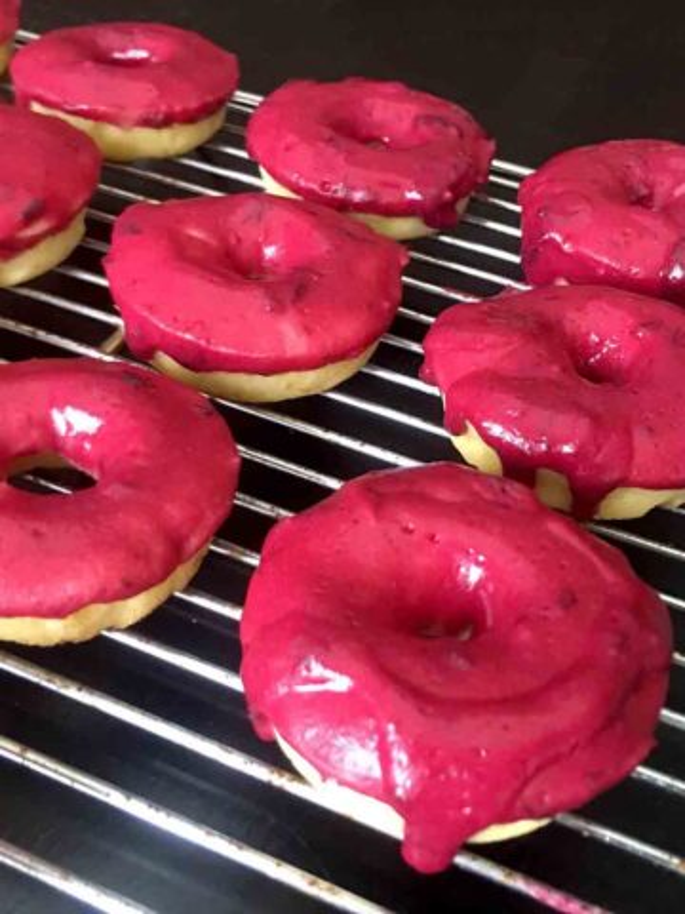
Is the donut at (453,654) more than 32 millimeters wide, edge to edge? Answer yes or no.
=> Yes.
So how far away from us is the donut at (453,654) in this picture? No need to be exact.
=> 341 millimeters.
